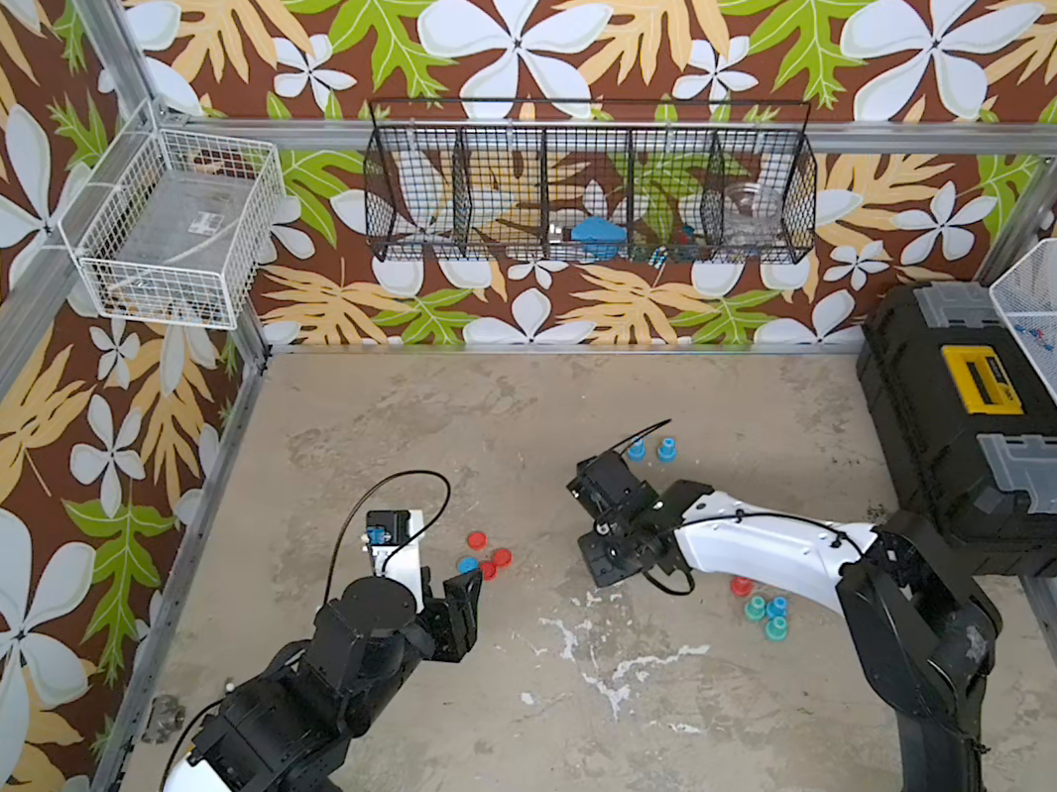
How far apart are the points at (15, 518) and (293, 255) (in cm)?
55.0
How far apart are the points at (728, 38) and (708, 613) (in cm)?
71.0
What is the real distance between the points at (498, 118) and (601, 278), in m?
0.30
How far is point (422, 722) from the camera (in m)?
0.87
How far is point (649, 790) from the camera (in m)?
0.81
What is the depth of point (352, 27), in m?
0.86
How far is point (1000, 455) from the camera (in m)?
0.87
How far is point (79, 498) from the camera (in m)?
0.81
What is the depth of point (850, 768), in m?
0.82
